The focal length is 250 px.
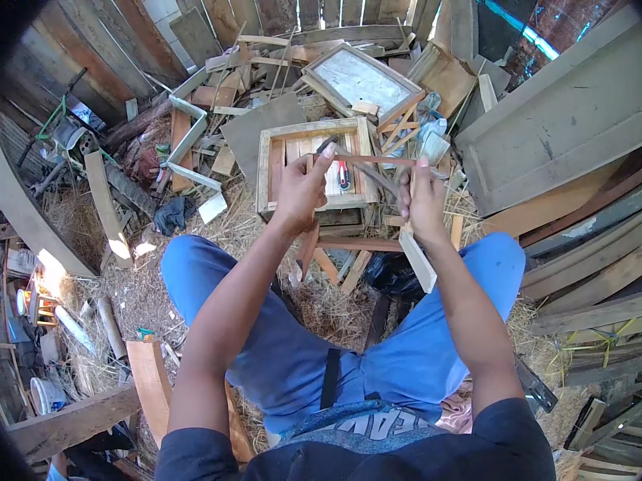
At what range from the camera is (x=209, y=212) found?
916 mm

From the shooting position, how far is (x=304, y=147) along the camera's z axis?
2.120ft

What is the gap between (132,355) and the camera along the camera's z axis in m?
0.41

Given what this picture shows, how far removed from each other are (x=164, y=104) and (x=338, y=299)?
53.25 inches

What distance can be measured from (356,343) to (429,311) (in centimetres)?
38.1

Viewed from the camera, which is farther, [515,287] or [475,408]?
[515,287]

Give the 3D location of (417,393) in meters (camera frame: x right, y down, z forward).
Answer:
(0.177, 0.289, 0.375)

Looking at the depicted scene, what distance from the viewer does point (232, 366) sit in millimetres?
373

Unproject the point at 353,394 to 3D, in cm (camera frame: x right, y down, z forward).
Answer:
(5.3, 27.4, 37.5)

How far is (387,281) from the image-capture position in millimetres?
705

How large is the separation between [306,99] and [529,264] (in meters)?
1.11

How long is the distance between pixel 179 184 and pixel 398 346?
1005 mm

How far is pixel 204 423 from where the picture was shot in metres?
0.21

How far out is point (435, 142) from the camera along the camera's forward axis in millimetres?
808

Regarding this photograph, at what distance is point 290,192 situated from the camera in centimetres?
34.3

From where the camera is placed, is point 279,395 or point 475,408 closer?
point 475,408

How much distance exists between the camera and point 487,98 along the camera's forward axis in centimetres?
64.8

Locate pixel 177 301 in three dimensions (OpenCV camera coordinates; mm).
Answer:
(-249, 103, 368)

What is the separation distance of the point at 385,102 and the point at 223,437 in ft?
2.71

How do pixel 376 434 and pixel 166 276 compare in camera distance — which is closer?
pixel 376 434

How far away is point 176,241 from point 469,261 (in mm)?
535
